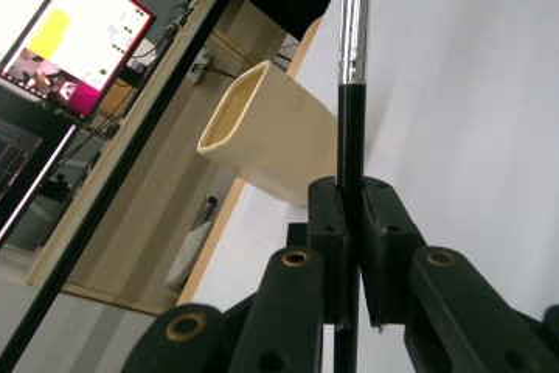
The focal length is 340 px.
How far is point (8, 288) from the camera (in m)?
1.08
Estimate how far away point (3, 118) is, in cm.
138.2
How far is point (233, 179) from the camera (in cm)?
228.1
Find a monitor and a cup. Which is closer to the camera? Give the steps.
Monitor: pixel (69, 55), depth ~ 148.3 cm
Cup: pixel (269, 135), depth ~ 25.4 cm
Depths: 25.4 < 148.3
Answer: cup
